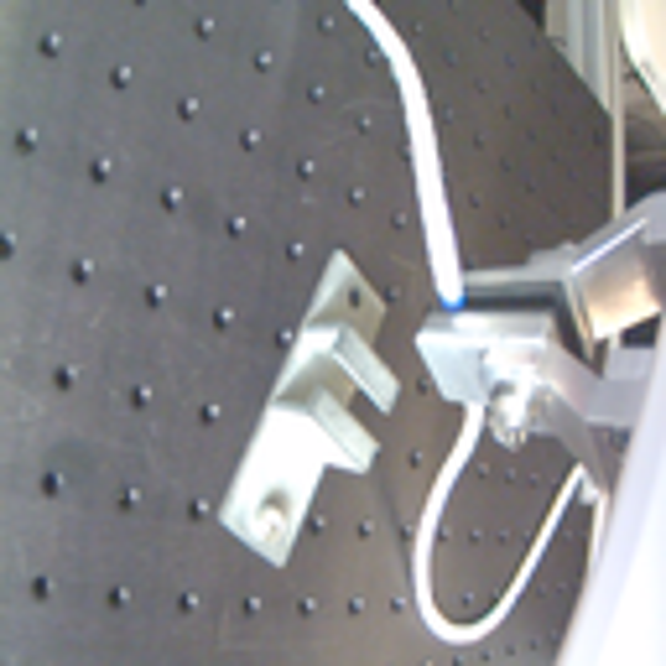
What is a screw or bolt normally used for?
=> Fastening things together
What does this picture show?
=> A gripper holds a white cable beside a metal bracket with two prongs, mounted on a dark board full of holes.
i need the depth for the spot near column 314, row 429
A rough figure will do.
=> 18 cm
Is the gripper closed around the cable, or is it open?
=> Closed around it
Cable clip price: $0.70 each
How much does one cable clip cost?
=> One cable clip costs $0.70.
